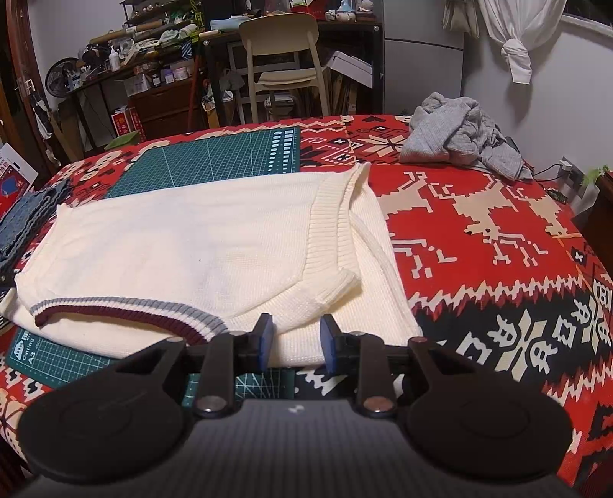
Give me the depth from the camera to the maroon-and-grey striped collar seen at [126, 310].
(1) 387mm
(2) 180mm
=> (2)
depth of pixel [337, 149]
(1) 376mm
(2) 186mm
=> (1)
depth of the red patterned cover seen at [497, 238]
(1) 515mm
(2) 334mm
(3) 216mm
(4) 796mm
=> (3)
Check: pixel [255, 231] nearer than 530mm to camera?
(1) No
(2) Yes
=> (2)
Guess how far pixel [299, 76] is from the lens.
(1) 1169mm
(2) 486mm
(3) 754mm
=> (1)
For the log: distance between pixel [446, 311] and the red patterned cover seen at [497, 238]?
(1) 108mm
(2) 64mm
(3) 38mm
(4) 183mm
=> (1)
